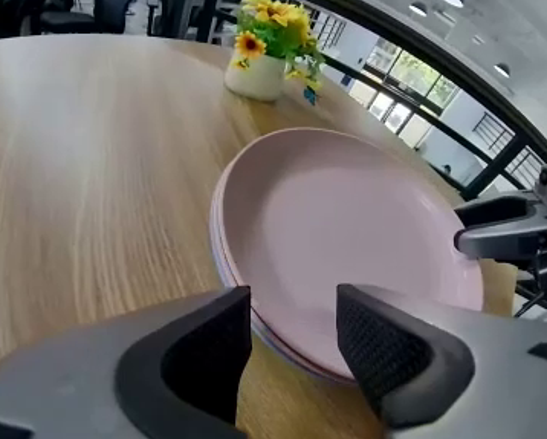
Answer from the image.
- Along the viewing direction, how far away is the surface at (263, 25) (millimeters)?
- About 244 millimeters.
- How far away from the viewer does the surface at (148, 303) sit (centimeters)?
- 14.1 centimeters, roughly.
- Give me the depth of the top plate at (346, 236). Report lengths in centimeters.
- 18.1 centimeters or so.
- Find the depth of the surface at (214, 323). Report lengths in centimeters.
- Around 7.5 centimeters.
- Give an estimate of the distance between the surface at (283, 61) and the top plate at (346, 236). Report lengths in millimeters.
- About 287 millimeters apart.
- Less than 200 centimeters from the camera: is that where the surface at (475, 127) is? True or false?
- false
